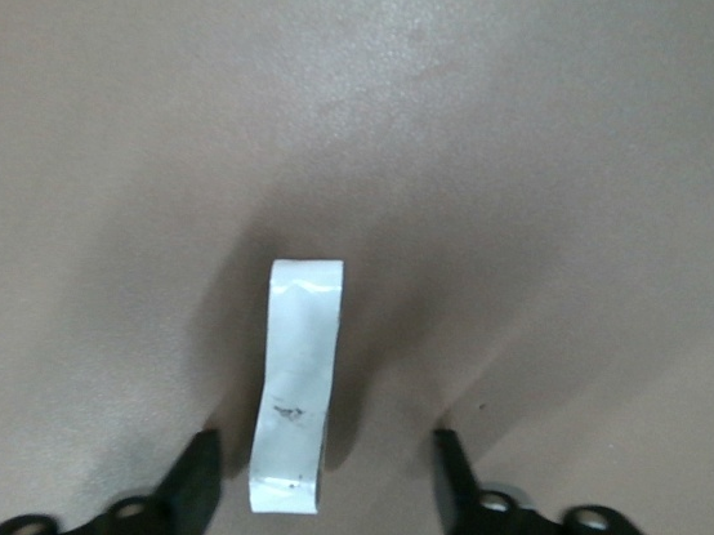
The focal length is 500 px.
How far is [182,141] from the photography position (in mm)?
132

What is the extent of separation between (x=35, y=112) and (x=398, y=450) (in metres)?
0.138

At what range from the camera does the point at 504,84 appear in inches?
5.03

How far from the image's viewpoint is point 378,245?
13.8cm

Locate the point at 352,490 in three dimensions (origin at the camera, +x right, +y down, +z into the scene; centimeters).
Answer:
(-0.1, 6.9, 15.3)

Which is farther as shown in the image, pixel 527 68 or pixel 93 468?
pixel 93 468

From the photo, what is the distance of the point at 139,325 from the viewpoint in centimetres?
14.3

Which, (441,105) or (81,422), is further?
(81,422)

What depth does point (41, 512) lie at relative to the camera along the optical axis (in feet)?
0.515

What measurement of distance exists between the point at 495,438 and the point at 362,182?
0.086 metres

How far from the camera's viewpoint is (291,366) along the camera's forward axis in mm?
131

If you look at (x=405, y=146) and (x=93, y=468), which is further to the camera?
(x=93, y=468)

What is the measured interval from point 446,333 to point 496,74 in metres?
0.071

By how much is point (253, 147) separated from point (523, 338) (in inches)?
3.62

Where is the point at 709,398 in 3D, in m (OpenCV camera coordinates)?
(0.104, 0.039, 0.145)

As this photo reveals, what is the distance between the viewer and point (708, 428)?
14.7 cm

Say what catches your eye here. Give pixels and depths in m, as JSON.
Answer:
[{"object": "short white strip", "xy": [299, 371], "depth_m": 0.131}]

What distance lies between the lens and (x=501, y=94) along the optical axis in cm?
12.8
